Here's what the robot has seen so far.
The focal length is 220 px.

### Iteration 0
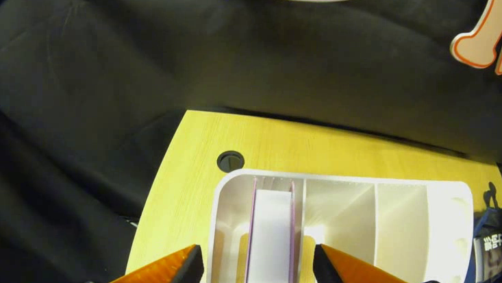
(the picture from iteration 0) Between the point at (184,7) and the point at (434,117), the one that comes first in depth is the point at (184,7).
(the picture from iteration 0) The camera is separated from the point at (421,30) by 7.0 inches.

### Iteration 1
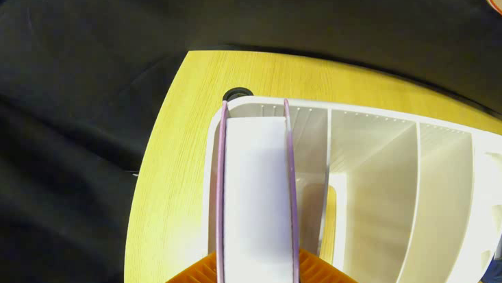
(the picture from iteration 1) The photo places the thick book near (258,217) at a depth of 4.0 inches.
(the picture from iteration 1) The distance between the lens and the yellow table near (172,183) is 12.1 inches.
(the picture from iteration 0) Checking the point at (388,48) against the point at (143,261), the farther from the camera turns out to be the point at (143,261).
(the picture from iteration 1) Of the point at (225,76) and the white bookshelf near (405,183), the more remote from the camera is the point at (225,76).
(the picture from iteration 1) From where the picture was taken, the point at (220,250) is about 3.6 inches away.
